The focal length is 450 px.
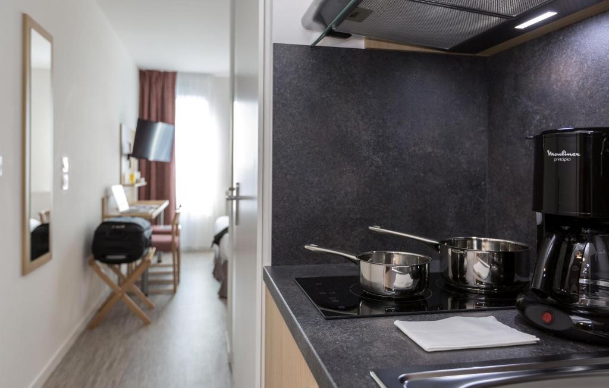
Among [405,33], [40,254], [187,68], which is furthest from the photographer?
[187,68]

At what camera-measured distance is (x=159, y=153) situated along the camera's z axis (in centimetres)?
613

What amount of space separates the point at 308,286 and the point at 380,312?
0.78ft

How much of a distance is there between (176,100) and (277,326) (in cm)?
678

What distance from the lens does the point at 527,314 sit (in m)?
0.86

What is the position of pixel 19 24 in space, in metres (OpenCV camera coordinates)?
(-1.50, -0.90, 2.36)

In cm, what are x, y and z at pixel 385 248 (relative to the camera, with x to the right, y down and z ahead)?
(26, 17, 143)

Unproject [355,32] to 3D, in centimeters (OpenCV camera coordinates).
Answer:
(14, -45, 125)

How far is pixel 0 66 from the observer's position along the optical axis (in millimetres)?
2148

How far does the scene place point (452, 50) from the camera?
1414 mm

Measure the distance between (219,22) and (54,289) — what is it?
3.20 meters

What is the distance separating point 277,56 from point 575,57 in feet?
2.60

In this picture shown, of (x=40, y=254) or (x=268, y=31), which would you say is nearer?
(x=268, y=31)

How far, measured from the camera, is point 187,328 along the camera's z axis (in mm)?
3672

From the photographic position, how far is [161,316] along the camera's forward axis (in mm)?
3939

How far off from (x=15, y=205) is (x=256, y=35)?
66.8 inches

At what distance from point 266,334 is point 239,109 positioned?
1.16 m

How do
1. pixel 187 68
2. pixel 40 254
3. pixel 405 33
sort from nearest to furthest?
pixel 405 33, pixel 40 254, pixel 187 68

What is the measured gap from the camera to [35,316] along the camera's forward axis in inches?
102

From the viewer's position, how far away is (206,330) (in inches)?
142

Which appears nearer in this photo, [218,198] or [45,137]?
[45,137]

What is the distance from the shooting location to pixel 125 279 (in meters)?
4.11
